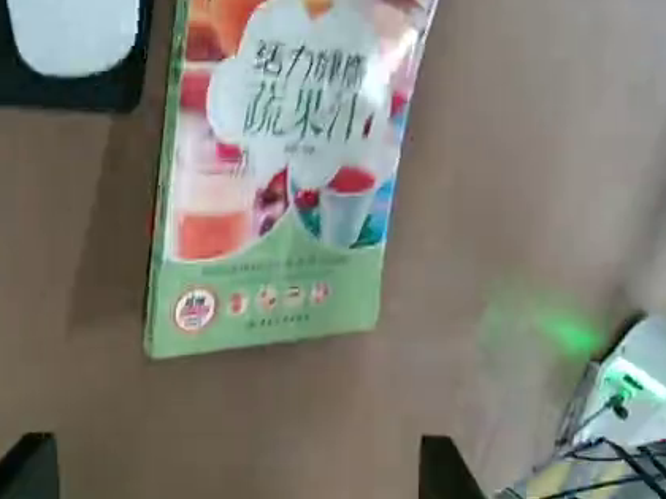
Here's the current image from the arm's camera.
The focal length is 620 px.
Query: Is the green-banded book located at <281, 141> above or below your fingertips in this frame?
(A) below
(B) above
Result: (B)
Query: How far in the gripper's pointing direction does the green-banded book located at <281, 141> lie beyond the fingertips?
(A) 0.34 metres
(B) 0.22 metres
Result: (B)
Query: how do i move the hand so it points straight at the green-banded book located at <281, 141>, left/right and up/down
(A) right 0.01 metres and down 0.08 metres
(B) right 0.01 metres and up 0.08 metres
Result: (B)
